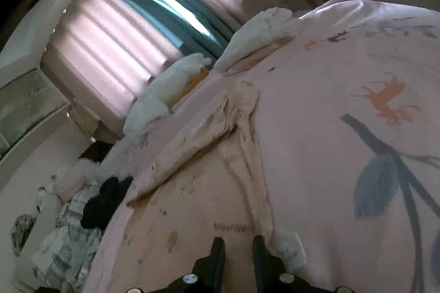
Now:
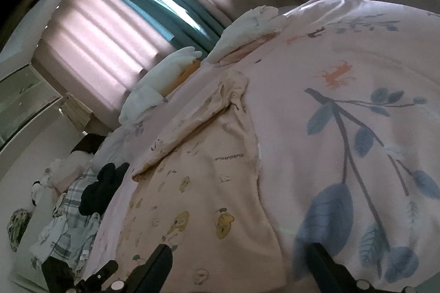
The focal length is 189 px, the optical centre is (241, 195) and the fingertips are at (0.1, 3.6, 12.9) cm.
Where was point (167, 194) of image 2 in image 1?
[154, 246]
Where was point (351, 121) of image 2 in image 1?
[427, 205]
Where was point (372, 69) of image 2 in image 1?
[437, 93]
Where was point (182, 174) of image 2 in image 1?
[172, 223]
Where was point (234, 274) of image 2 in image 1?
out of view
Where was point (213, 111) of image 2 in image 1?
[214, 136]
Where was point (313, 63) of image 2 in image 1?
[347, 75]
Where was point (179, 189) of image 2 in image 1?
[166, 246]
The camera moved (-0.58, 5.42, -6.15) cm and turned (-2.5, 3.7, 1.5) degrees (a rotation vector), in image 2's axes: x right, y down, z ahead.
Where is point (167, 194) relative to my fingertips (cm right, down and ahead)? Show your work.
In image 1: (154, 246)
Lens distortion: too large to triangulate
Depth ≈ 24.0 cm
Right of the camera ≈ -9.9 cm
Down from the camera ≈ -0.1 cm
From the fingertips = (right, down, depth) - fingertips = (-9.9, -0.1, 24.0) - (0.1, 3.6, 12.9) = (-10.0, -3.7, 11.1) cm
Between the fingers? no
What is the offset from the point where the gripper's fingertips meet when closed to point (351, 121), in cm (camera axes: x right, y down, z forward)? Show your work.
In image 1: (427, 205)
Lens distortion: too large to triangulate
Depth ≈ 11.6 cm
Right of the camera ≈ 8.3 cm
Down from the camera ≈ -5.6 cm
From the fingertips = (right, down, depth) - fingertips = (8.3, -5.6, 11.6) - (0.1, 3.6, 12.9) = (8.2, -9.2, -1.3) cm
Between the fingers? no
